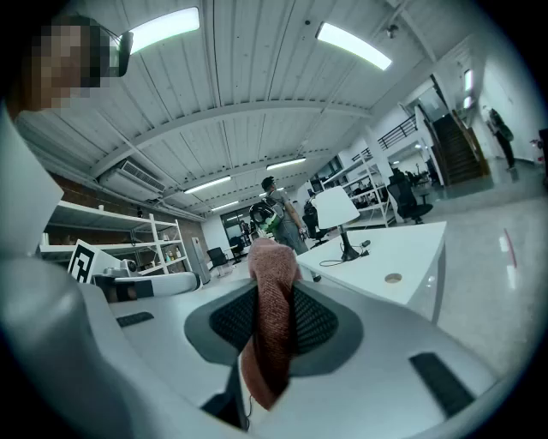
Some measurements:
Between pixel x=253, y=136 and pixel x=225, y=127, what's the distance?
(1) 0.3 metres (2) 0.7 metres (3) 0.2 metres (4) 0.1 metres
2
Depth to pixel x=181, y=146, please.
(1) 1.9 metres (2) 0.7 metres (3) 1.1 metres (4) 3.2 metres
1
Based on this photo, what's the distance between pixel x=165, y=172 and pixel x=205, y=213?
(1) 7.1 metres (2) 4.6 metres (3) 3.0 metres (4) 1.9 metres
3
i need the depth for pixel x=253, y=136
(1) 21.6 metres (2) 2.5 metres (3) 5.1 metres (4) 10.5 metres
2
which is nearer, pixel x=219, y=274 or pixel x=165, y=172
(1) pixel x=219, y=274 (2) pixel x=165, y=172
2
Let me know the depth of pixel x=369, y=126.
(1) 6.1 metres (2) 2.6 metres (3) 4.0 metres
2
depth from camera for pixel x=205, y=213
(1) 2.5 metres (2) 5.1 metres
2
